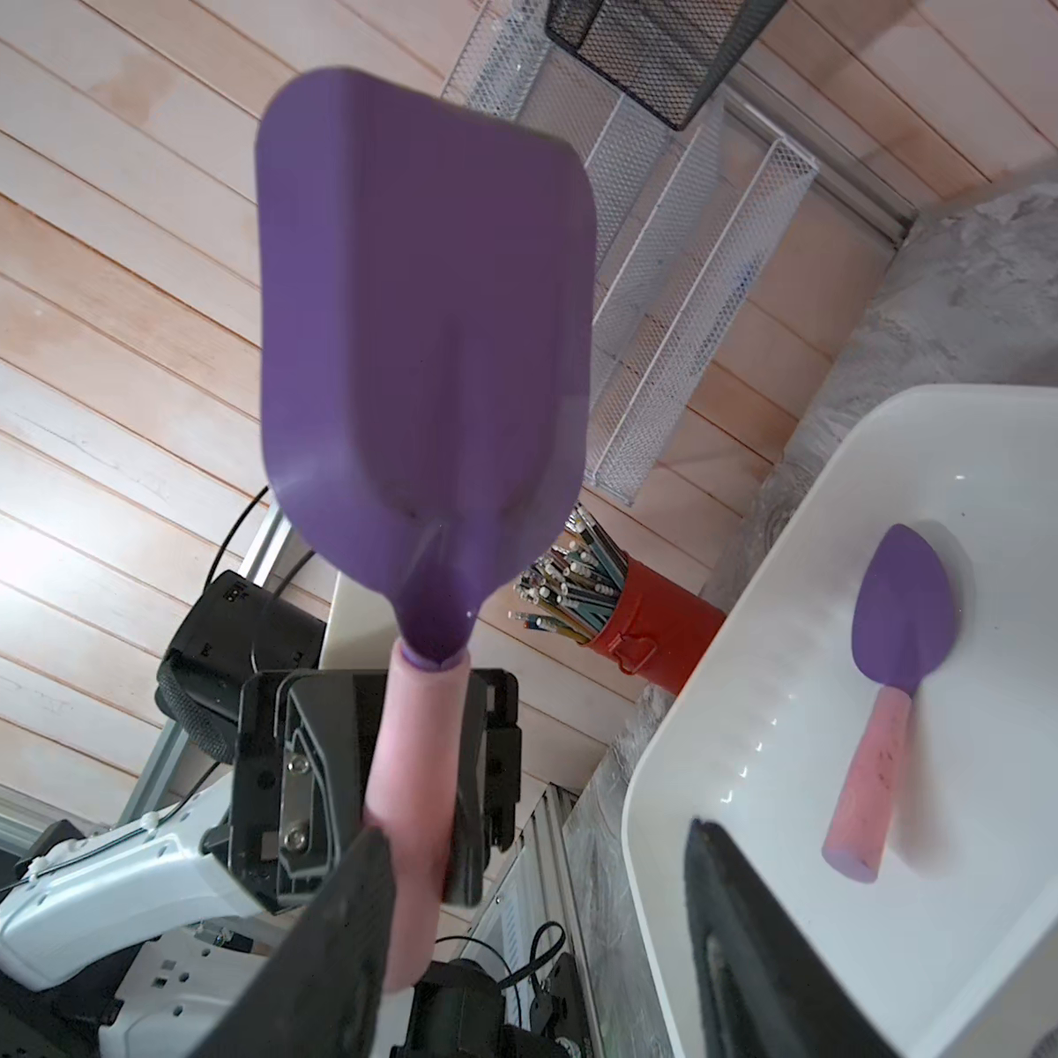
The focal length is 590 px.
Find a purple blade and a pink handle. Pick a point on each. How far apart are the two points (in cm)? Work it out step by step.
Purple blade: at (905, 604), depth ≈ 35.8 cm
Pink handle: at (853, 850), depth ≈ 28.3 cm
Difference in the image plane ≈ 12.3 cm
Depth difference = 35.8 − 28.3 = 7.5 cm
Distance = √(difference in the image plane² + depth difference²) = √(12.3² + 7.5²) = 14.4 cm
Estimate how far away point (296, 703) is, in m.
0.19
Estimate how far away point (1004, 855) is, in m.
0.27
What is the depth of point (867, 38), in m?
0.50
